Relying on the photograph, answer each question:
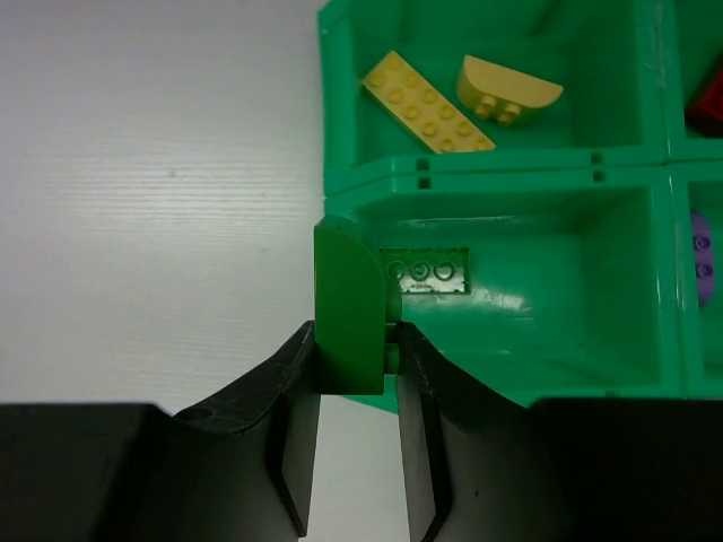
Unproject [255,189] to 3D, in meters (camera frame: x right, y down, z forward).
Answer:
(-0.069, -0.055, 0.304)

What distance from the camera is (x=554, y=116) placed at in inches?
11.75

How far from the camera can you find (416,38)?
0.957 feet

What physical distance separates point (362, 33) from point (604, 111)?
155mm

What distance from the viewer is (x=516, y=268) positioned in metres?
0.293

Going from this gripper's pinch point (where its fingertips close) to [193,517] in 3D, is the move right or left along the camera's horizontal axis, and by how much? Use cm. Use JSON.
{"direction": "left", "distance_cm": 1.8}

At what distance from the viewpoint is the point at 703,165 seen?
220 mm

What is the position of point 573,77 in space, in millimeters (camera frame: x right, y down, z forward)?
(143, -127, 292)

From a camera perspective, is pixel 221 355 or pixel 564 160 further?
pixel 221 355

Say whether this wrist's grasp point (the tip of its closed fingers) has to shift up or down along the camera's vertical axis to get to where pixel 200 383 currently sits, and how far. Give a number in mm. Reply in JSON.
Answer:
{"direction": "down", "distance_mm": 56}

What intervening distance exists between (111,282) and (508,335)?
27.1 cm

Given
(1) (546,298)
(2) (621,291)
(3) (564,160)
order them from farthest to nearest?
1. (1) (546,298)
2. (2) (621,291)
3. (3) (564,160)

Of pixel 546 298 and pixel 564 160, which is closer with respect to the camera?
pixel 564 160

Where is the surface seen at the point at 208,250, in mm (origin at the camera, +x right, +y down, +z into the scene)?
(-102, -13, 303)

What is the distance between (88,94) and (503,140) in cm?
29.0

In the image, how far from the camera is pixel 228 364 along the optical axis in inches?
11.77

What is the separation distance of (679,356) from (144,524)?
0.828 ft

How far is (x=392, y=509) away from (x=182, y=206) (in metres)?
0.248

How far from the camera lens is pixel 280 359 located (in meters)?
0.107

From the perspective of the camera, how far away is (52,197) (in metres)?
0.307

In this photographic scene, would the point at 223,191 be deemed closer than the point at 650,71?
No

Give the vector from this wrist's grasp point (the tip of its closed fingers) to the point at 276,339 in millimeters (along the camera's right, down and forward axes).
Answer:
(-55, 26, 150)

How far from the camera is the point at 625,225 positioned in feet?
0.794

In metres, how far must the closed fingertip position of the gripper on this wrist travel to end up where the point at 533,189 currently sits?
0.129

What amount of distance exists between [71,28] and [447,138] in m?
0.277

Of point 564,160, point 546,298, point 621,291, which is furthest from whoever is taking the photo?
point 546,298

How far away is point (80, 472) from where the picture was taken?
31mm
